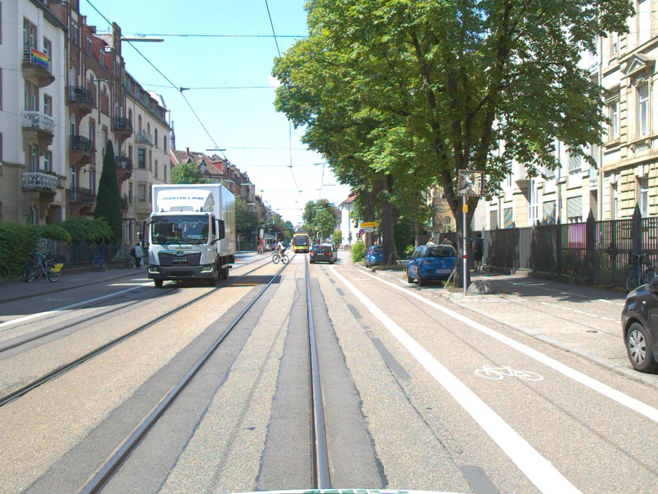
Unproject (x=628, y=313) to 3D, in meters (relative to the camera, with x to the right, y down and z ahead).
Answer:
(3.97, 0.84, 8.86)

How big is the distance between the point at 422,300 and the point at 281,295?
12.9 feet

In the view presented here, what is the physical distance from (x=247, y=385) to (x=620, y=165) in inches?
1127

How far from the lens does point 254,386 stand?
694 centimetres

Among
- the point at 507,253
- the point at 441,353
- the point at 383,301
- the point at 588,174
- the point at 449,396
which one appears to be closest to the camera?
the point at 449,396

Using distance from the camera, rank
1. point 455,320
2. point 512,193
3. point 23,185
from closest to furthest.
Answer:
point 455,320
point 23,185
point 512,193

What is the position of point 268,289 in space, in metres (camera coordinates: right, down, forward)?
(-1.96, 1.31, 21.60)

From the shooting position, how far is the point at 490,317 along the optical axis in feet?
47.0

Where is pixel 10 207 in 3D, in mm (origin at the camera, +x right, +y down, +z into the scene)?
(-18481, -2200, 38272)

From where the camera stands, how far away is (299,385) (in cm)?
704

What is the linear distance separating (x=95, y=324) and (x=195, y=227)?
495 inches

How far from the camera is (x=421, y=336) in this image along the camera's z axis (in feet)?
35.5

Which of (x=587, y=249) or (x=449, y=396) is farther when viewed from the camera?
(x=587, y=249)

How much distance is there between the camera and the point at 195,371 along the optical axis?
7879mm

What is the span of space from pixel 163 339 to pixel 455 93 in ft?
53.7

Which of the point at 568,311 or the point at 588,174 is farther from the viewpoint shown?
the point at 588,174

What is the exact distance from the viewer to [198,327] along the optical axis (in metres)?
11.8

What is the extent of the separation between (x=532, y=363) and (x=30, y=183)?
3692 cm

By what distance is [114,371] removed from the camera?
7837mm

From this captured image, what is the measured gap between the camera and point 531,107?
17174 mm

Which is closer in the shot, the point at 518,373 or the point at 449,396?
the point at 449,396

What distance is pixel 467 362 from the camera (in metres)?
8.57

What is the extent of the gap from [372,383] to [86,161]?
47337 mm
